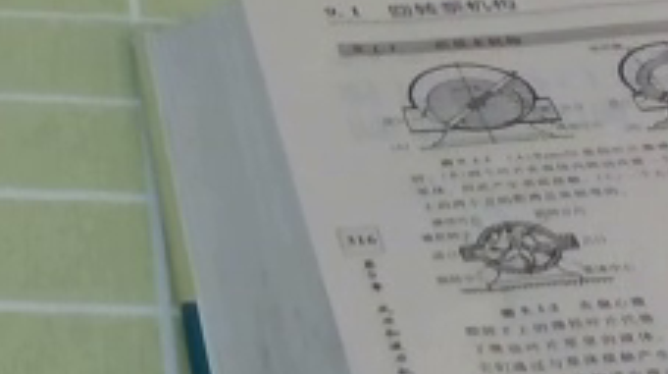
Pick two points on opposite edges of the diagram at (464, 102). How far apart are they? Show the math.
True span ≈ 3.2 cm
Endpoints: (406, 107), (544, 97)
Span in the image = √((544 - 406)² + (107 - 97)²) = 138 px
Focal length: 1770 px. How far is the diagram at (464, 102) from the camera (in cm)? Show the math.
Distance from the camera = focal length × true span / span in the image = 1770 × 3.2 / 138 = 41.0 cm
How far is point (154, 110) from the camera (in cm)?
44.6
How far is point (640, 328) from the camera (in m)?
0.35
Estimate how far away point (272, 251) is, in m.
0.38
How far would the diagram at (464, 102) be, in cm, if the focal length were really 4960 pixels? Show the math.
Distance from the camera = focal length × true span / span in the image = 4960 × 3.2 / 138 = 115.0 cm
